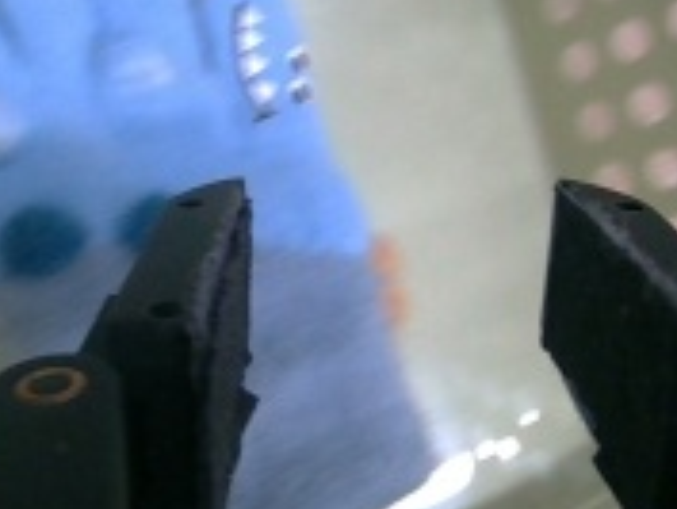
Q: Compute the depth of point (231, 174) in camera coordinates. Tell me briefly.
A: Point (231, 174) sits about 5.9 inches away.
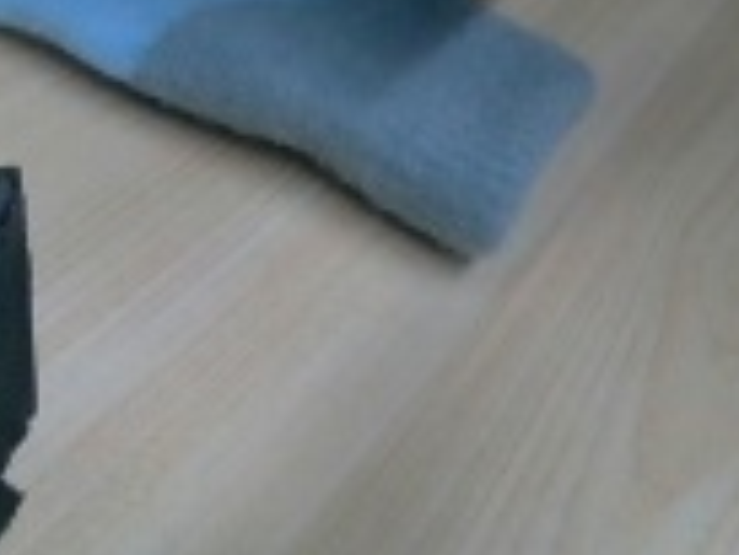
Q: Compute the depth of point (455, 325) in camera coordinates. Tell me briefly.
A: Point (455, 325) sits about 7.4 inches away.
